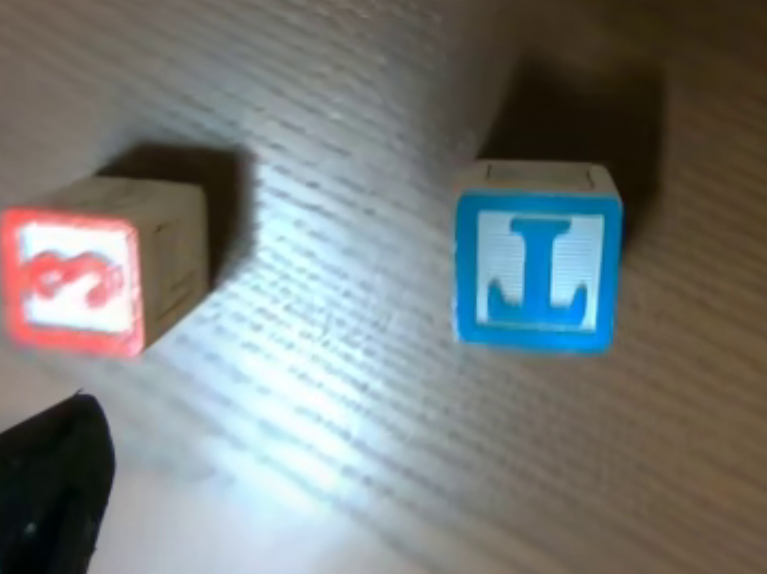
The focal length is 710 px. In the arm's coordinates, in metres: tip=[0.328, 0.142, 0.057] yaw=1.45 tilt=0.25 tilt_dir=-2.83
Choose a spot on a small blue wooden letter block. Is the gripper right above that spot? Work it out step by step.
Small blue wooden letter block: at (538, 269)
Where the gripper would land: (468, 341)
Error right in the image ≈ 0.013 m
Error up in the image ≈ 0.016 m
Image right, in the arm's axes = (cos(yaw), sin(yaw)) = (cos(1.45), sin(1.45)) = (0.121, 0.993)
Image up, in the arm's axes = (-sin(yaw), cos(yaw)) = (-0.993, 0.121)
Move = error right × image right + error up × image up = 0.013 × (0.121, 0.993) + 0.016 × (-0.993, 0.121) = (-0.014, 0.015) m
Goal = tip + move = (0.328, 0.142) + (-0.014, 0.015) = (0.314, 0.157) m
Length of the move = √((-0.014)² + 0.015²) = 0.021 m
Lined up (within 0.02 m)? 0.021 ≥ 0.02, so no
